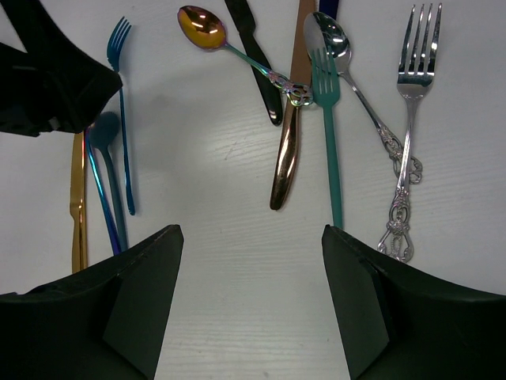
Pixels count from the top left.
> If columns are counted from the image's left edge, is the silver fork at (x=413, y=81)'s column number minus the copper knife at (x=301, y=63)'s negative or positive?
positive
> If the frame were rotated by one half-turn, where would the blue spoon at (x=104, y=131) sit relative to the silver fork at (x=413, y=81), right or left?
right
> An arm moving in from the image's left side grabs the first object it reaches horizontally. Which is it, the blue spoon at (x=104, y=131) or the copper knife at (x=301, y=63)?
the blue spoon
